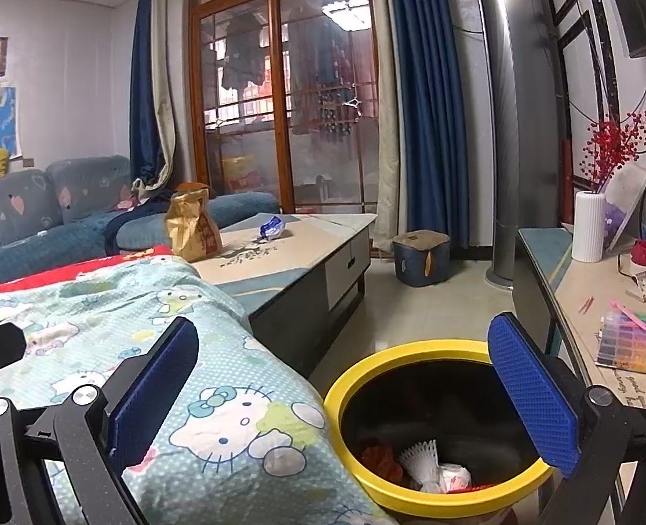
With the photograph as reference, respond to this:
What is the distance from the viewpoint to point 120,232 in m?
2.017

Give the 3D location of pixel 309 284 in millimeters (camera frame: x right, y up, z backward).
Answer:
(-42, -68, -1123)

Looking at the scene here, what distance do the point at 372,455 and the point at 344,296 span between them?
1.097 m

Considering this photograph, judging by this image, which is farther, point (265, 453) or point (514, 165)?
point (514, 165)

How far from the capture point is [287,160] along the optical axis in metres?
2.597

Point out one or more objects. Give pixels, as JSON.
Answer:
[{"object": "yellow bin", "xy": [455, 493]}]

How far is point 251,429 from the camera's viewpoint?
262 mm

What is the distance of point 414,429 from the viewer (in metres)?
0.477

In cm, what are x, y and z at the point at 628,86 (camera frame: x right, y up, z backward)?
(100.2, 54.5, -73.1)

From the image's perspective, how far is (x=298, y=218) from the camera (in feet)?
5.868

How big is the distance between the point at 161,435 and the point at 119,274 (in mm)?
450

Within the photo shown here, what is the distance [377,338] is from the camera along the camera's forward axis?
1446mm

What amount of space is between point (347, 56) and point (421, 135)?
92.5cm

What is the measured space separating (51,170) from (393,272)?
111.68 inches

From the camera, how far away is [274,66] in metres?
2.374

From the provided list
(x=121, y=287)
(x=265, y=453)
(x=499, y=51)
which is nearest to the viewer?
(x=265, y=453)

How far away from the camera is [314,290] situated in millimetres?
1170

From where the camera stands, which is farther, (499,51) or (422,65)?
(422,65)
